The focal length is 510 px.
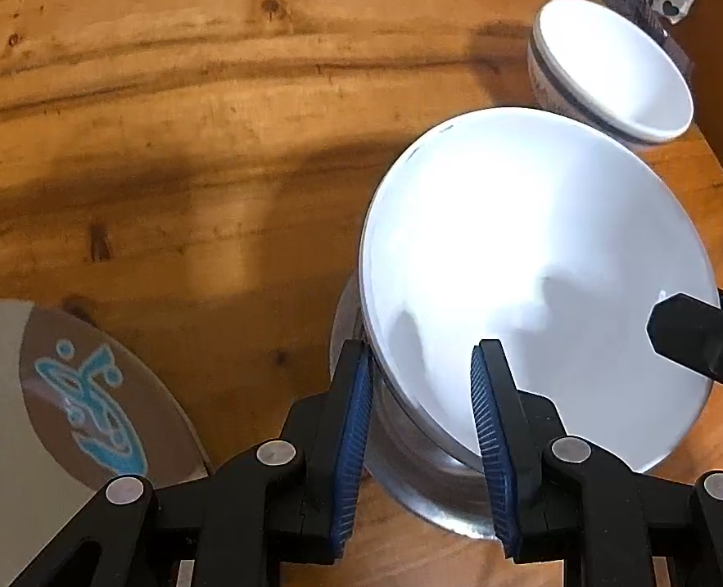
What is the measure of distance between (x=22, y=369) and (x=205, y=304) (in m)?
0.08

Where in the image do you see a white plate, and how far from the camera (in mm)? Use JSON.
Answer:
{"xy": [535, 252], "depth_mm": 167}

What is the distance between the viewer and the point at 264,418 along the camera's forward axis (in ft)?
0.63

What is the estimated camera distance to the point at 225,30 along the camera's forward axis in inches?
10.38

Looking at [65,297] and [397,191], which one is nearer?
[397,191]

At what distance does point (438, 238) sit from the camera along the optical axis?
15.0 cm

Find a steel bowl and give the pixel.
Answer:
[429,485]

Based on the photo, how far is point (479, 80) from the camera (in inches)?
11.42

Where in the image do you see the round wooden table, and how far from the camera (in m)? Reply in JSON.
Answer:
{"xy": [134, 105], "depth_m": 0.231}

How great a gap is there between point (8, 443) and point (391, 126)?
0.775 feet

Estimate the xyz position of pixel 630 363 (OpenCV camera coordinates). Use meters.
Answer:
(0.087, 0.026, 0.148)

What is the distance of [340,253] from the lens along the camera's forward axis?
0.23m

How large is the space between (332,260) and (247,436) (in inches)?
3.35

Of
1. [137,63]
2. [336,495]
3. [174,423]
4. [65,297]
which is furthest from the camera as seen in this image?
[137,63]

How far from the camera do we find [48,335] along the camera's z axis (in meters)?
0.15

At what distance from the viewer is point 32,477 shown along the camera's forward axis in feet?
0.47

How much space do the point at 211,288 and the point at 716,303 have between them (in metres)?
0.19

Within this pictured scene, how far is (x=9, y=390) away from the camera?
0.15 metres

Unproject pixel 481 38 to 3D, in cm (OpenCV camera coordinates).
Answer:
(8.1, -17.6, 30.9)

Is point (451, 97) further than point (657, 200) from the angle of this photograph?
Yes
